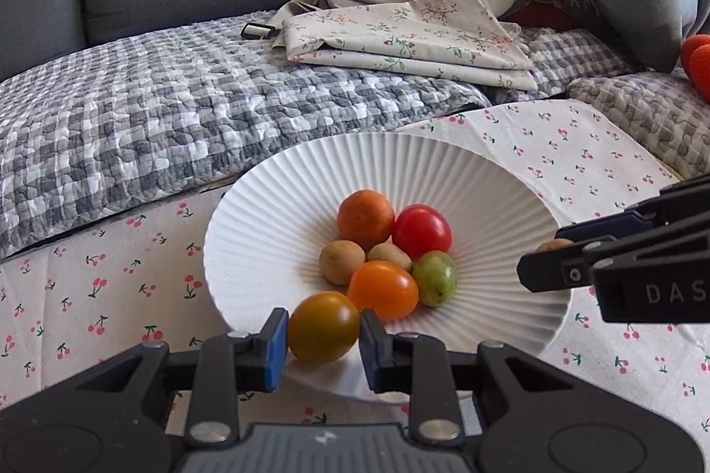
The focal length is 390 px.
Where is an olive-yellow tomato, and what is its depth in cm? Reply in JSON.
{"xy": [323, 326], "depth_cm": 14.8}
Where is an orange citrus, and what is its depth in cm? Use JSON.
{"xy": [364, 213], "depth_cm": 23.6}
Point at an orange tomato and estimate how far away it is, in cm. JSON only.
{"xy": [382, 291], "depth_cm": 19.5}
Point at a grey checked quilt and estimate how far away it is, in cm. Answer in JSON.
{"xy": [120, 110], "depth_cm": 32.1}
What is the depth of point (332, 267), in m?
0.220
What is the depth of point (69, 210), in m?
0.278
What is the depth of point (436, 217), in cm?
23.3
